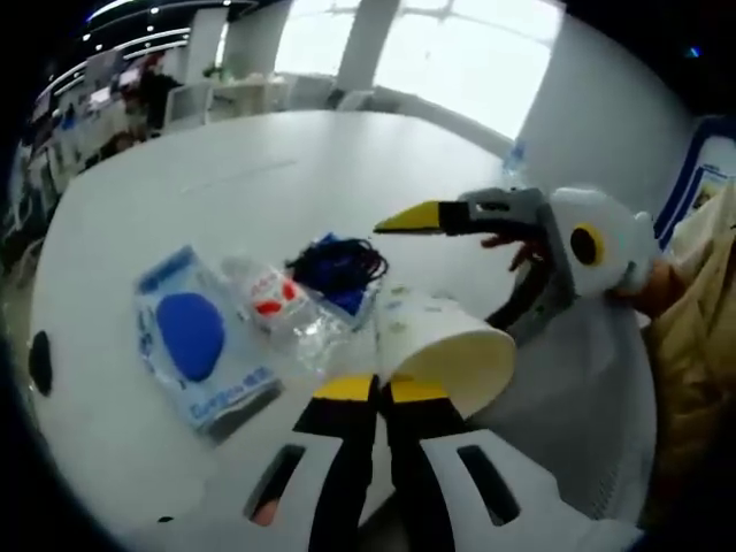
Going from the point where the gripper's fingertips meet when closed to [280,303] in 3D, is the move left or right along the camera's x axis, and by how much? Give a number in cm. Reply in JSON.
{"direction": "left", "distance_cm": 8.8}

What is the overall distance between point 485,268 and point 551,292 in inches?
11.62

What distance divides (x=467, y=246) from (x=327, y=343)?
34.7cm

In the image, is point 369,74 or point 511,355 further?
point 369,74

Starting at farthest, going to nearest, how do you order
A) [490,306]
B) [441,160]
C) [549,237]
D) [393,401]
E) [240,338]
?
[441,160]
[490,306]
[240,338]
[549,237]
[393,401]

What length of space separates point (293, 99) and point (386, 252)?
7.816ft

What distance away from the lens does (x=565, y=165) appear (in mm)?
1513

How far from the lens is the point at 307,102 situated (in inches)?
77.89

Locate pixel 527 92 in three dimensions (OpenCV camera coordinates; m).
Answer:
(1.322, -1.566, 1.422)

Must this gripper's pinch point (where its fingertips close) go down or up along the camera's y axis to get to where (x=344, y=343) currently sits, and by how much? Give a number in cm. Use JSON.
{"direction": "down", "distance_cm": 3.1}

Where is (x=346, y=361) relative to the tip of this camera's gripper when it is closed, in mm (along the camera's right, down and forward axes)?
(-30, 47, 121)

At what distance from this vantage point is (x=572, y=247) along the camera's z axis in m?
0.120

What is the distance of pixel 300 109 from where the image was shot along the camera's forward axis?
2.009 metres

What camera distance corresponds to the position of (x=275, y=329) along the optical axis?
0.692ft

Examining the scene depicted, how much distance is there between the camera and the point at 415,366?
0.312 ft

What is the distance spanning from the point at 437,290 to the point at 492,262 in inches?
7.18

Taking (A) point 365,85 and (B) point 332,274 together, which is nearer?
(B) point 332,274

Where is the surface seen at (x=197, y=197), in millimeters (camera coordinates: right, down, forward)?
(-346, -139, 359)

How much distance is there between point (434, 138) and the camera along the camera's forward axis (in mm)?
1251

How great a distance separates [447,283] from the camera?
37.6 cm

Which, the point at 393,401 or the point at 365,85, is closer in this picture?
the point at 393,401

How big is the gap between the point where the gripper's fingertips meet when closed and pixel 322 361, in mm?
133

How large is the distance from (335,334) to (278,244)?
0.532 ft

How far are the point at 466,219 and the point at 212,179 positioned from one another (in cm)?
51.1

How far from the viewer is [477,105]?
1.786 meters

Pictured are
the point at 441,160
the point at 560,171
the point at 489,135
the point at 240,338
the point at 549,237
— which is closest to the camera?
the point at 549,237

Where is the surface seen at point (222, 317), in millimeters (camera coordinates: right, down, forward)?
(-170, 53, 225)
